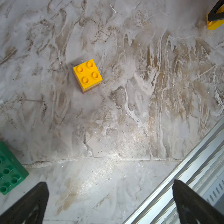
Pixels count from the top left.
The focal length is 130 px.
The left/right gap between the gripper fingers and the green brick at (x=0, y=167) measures 15.1 centimeters left.
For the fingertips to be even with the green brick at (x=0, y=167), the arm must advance 6.3 centimeters.
